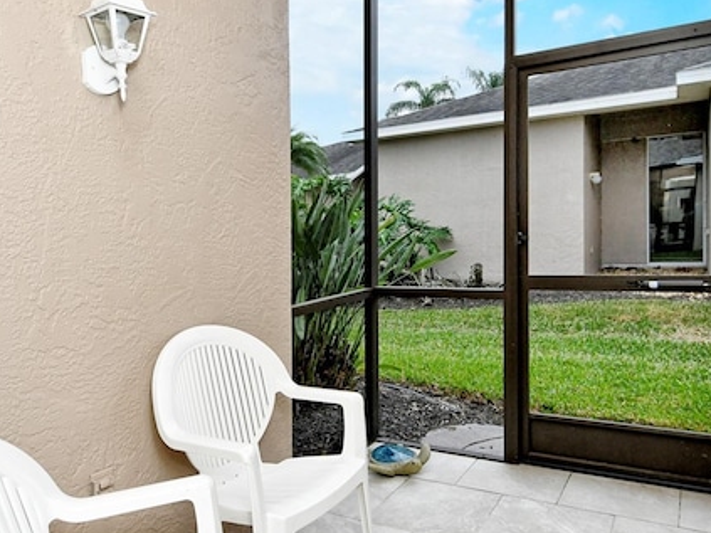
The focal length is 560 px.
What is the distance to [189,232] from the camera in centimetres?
207

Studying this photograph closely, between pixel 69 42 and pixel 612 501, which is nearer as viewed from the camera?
pixel 69 42

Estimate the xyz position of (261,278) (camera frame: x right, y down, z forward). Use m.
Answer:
(-0.40, 0.05, 2.43)

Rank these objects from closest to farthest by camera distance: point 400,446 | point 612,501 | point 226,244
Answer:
point 226,244, point 612,501, point 400,446

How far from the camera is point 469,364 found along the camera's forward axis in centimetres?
342

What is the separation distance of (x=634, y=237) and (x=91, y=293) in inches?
102

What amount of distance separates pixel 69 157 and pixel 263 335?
108 centimetres

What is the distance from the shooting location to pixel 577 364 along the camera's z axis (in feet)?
10.2

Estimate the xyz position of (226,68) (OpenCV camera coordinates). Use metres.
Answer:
(-0.51, -0.79, 2.24)

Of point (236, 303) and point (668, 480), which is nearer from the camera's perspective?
point (236, 303)

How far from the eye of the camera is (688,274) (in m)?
2.81

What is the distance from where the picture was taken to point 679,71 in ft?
9.23

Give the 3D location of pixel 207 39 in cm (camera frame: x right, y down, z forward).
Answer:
(-56, -86, 215)

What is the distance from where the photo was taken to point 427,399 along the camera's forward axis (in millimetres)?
3580

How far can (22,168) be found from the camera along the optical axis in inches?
60.6

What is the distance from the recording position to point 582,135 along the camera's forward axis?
3.04m

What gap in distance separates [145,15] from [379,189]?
2023 millimetres

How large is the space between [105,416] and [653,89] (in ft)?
9.61

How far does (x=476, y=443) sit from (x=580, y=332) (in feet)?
3.07

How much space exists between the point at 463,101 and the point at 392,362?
5.50ft

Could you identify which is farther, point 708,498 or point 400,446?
point 400,446

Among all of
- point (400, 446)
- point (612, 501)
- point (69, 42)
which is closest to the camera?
point (69, 42)

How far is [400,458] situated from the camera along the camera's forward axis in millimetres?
3070
